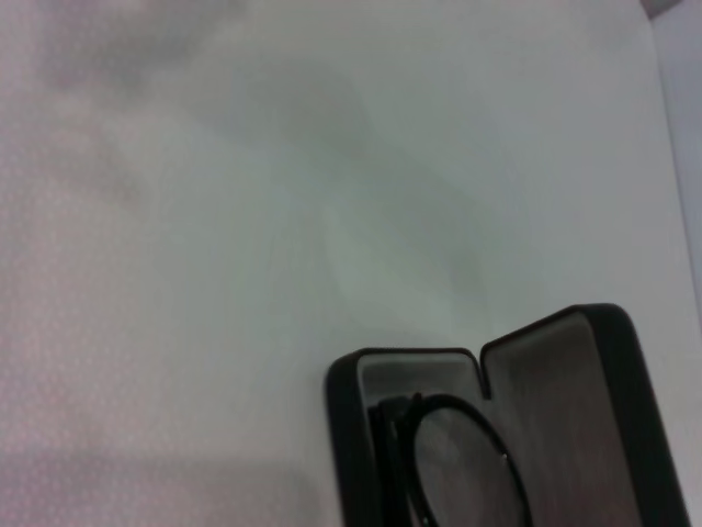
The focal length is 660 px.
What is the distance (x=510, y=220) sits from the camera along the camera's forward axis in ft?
1.017

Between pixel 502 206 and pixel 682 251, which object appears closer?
pixel 502 206

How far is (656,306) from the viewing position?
0.404 m

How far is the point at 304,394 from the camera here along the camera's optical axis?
0.201 metres

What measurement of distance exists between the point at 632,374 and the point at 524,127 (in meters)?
0.195

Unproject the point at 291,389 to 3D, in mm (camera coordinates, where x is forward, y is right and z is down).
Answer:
(198, -20, 37)

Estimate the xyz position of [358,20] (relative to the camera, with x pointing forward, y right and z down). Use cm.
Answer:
(27.4, 0.0, -10.0)

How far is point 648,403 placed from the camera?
17.7 centimetres

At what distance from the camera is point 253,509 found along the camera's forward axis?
0.180 meters

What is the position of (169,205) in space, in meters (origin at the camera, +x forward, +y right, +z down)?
(0.188, -0.053, -0.017)

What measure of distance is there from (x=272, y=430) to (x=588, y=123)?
0.302 m

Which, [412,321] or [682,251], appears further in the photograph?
[682,251]

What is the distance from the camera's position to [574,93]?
0.406 m

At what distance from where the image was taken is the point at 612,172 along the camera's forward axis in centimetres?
40.8

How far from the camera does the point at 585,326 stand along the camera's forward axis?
19.0 centimetres

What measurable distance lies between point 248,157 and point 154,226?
0.142 ft

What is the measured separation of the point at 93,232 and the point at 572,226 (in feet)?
0.830

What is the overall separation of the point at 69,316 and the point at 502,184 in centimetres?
21.2

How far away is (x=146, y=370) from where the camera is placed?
0.170 meters

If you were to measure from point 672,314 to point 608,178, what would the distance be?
9.7cm
